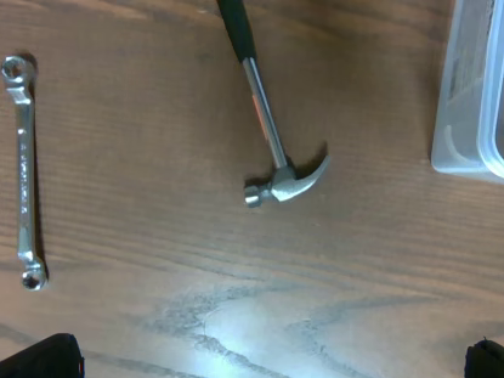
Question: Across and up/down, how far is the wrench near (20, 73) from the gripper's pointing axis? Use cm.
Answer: 18.3 cm left, 4.3 cm up

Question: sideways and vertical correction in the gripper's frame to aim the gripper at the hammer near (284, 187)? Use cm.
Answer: 0.7 cm right, 2.9 cm down

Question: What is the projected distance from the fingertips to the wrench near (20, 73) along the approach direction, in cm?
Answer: Around 22.7 cm

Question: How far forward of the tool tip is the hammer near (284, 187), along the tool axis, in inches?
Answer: Around 7.3 in

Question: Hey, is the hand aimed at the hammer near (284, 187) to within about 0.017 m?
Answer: No

